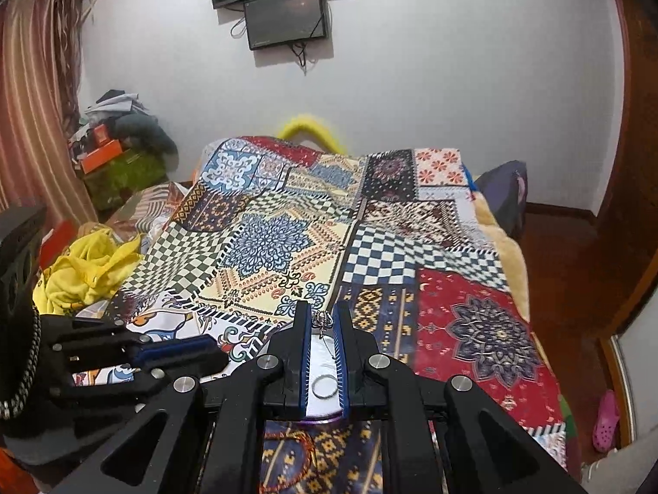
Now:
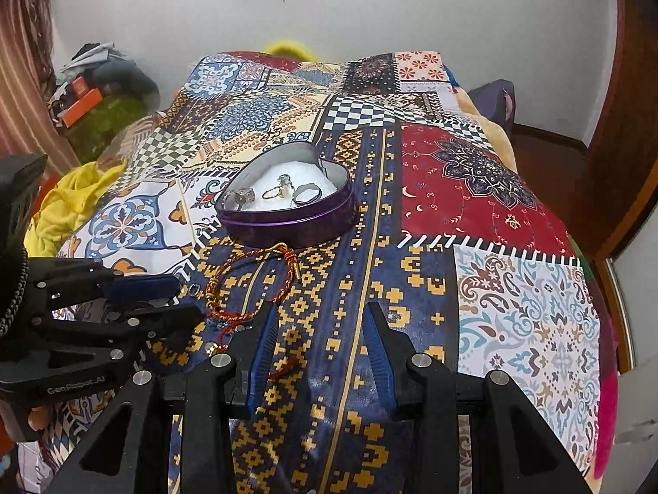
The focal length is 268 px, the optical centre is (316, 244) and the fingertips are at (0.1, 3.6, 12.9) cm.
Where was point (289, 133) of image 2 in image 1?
[307, 284]
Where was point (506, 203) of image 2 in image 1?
[506, 383]
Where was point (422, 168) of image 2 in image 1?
[435, 349]
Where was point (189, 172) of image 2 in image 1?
[206, 307]
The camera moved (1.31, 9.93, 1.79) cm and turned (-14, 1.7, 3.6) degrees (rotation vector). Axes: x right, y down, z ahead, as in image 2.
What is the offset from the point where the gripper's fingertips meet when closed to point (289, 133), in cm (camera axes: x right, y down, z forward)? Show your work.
In image 1: (307, 284)
Lens distortion: too large to triangulate
Estimated depth ~ 29.2 cm
Right of the camera ~ -3.2 cm
Down from the camera ~ -12.9 cm
Offset = (right, down, depth) - fingertips = (-3.2, -12.9, 29.2) - (0.1, 3.6, 12.9) = (-3.3, -16.5, 16.3) cm
Is that point where the fingertips would close? no
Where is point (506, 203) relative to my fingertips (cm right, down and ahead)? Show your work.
In image 1: (506, 383)
Lens distortion: too large to triangulate
Estimated depth ~ 17.4 cm
Right of the camera ~ 15.2 cm
Down from the camera ~ -3.3 cm
Offset = (right, down, depth) - fingertips = (15.2, -3.3, 17.4) - (0.1, 3.6, 12.9) = (15.1, -6.9, 4.5) cm
Is that point where the fingertips would close? no
